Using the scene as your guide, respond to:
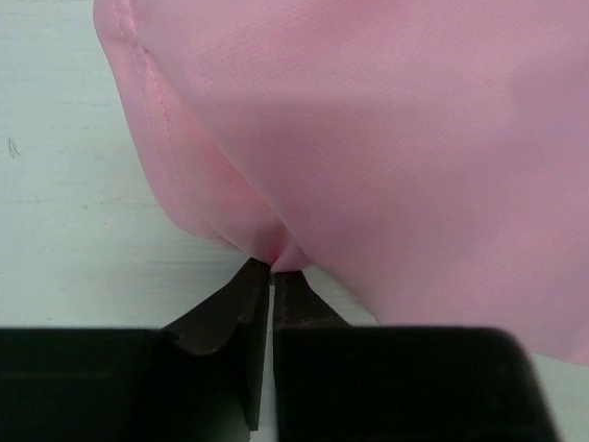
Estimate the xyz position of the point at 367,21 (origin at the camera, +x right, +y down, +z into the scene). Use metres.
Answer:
(0.024, -0.066, 0.133)

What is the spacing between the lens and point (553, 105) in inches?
5.53

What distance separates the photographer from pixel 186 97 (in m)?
0.139

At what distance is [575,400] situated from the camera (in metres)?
0.168

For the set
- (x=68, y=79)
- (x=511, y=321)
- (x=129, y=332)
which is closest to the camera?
(x=129, y=332)

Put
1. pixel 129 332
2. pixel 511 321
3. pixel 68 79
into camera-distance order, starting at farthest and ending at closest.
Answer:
pixel 511 321 > pixel 68 79 > pixel 129 332

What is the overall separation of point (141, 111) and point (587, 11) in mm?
150

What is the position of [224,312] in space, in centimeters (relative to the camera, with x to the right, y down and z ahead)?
(-1.5, 2.0, 9.0)

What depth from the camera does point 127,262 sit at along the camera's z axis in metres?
0.155

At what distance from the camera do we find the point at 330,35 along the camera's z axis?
0.134 m

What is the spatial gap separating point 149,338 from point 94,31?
133mm

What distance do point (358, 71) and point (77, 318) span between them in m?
0.143

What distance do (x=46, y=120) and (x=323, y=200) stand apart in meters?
0.102

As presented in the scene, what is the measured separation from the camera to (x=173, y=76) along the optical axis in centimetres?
13.6

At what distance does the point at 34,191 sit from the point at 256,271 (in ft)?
0.304

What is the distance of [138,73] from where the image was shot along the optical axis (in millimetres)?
137

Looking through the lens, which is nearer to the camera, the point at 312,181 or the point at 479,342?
the point at 479,342

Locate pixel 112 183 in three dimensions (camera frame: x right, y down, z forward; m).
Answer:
(-0.066, -0.013, 0.147)

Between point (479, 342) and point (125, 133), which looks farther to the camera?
point (125, 133)

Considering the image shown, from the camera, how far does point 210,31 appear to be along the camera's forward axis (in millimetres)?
131

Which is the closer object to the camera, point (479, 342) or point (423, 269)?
point (479, 342)

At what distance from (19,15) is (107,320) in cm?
11.3

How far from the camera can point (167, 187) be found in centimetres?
14.7
